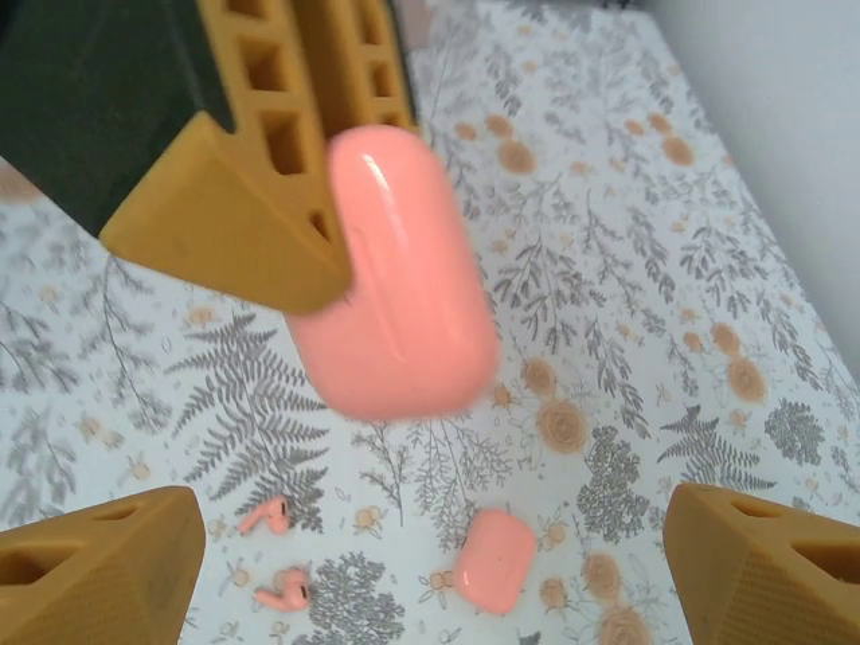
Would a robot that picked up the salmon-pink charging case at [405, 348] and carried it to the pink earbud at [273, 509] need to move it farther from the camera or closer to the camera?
farther
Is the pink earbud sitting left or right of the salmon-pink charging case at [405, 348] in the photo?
left
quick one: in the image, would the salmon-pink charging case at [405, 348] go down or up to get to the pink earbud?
down
